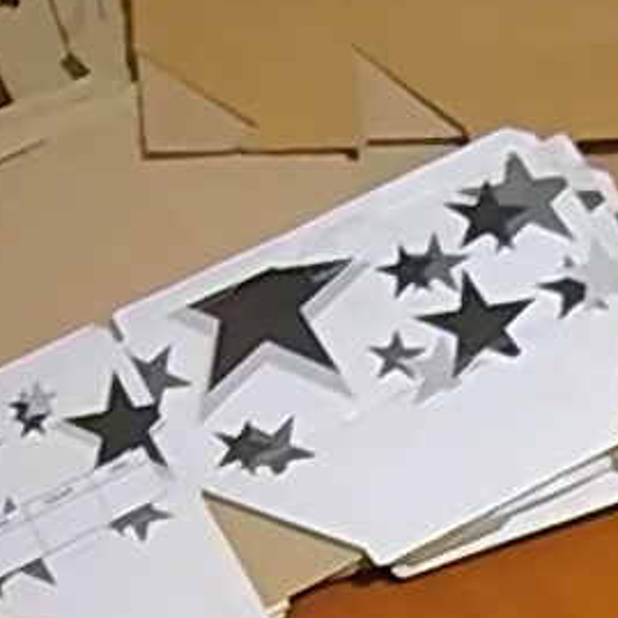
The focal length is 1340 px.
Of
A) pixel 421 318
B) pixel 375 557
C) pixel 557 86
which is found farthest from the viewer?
pixel 557 86

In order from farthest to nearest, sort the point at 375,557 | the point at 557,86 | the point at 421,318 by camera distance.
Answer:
1. the point at 557,86
2. the point at 421,318
3. the point at 375,557

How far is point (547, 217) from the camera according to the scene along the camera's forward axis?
2.592 feet

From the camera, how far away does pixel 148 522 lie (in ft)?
2.29

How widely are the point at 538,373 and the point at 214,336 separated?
0.589ft

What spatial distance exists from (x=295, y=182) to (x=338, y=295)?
8.5 cm

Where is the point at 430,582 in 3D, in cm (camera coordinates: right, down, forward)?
(6.4, 14.3, 69.4)

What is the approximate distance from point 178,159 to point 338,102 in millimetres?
106

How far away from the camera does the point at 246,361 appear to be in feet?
2.42

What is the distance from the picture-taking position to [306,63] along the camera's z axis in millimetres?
837

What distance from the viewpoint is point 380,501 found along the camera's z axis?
70.2 centimetres

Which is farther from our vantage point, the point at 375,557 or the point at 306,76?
the point at 306,76

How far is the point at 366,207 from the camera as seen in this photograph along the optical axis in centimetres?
78.9

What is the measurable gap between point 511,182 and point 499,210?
0.02 m

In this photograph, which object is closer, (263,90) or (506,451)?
(506,451)

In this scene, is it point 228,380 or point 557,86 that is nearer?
point 228,380

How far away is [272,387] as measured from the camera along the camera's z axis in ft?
2.40

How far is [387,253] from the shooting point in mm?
773

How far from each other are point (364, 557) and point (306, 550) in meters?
0.03

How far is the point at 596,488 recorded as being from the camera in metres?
0.72

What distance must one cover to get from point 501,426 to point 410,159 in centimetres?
18.7

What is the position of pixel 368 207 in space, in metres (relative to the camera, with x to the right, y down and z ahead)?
(0.034, -0.058, 0.789)

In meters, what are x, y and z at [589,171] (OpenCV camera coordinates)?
(0.164, -0.079, 0.809)
